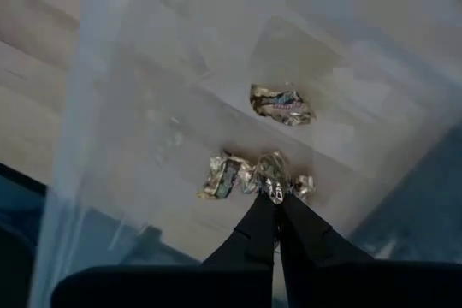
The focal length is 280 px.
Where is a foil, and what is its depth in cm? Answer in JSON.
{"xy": [279, 105], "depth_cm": 20.5}
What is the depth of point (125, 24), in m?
0.21
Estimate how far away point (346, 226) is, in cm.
25.9
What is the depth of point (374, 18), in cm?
17.8
